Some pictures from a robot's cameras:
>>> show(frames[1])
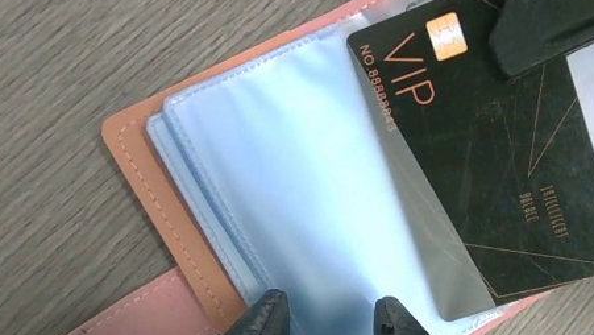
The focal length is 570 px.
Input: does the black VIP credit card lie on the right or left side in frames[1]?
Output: right
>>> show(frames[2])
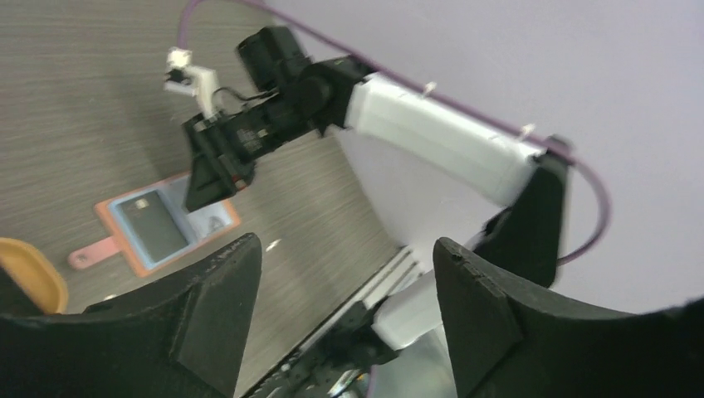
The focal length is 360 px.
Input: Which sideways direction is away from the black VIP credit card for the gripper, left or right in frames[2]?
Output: right
